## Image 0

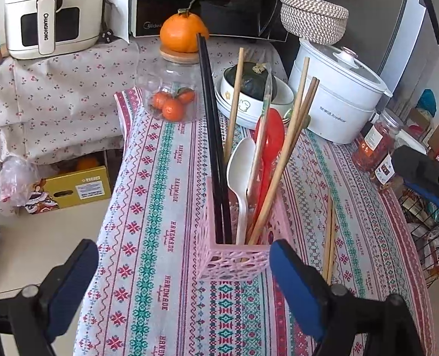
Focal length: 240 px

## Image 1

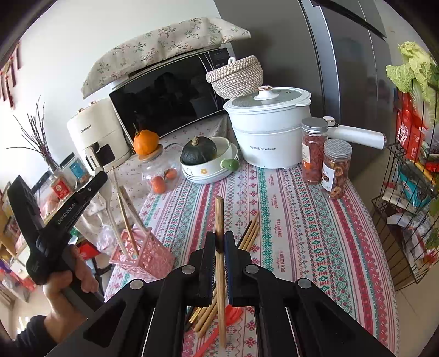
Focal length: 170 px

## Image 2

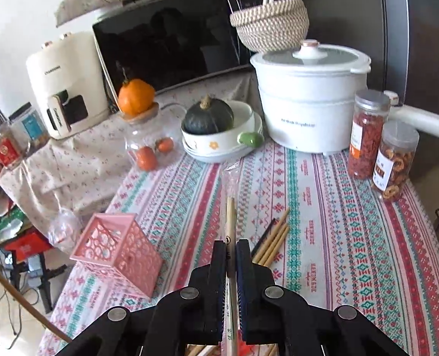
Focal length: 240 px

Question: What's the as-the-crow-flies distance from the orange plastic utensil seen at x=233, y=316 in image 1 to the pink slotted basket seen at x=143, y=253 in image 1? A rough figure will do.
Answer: 171 mm

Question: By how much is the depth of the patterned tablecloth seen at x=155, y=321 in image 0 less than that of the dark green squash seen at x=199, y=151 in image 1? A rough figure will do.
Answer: 222 mm

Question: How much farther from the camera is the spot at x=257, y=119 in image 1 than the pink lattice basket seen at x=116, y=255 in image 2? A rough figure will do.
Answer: 108 mm

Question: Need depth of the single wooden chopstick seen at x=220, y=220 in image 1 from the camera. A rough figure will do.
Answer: 129 mm

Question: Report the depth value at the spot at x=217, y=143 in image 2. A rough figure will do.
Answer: 424 mm

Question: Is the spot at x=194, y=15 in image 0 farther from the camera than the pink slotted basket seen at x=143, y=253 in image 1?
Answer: yes

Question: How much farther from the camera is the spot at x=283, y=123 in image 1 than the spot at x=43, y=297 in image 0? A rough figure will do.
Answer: 269 mm

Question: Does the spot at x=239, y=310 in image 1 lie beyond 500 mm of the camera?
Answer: no

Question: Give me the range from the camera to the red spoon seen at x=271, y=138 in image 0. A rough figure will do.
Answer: 201 mm

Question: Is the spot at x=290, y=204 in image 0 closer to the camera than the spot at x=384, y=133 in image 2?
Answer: no

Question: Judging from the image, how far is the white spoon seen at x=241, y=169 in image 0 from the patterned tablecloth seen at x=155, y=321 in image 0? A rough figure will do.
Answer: 177 mm

